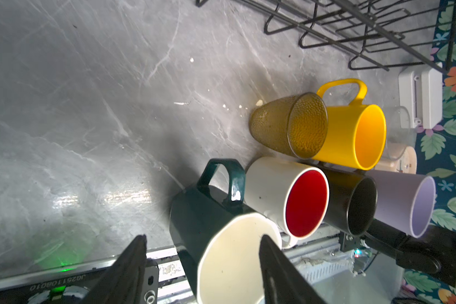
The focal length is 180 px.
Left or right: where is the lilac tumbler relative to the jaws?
Right

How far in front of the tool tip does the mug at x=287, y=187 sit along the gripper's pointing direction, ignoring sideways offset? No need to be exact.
Roughly 10 centimetres

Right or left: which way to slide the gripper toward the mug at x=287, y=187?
Right

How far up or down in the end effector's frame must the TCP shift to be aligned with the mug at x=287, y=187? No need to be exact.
Down: 5 centimetres

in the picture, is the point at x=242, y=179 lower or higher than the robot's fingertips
Higher

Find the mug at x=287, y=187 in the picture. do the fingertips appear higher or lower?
Lower

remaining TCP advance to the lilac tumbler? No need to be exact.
Roughly 14 centimetres

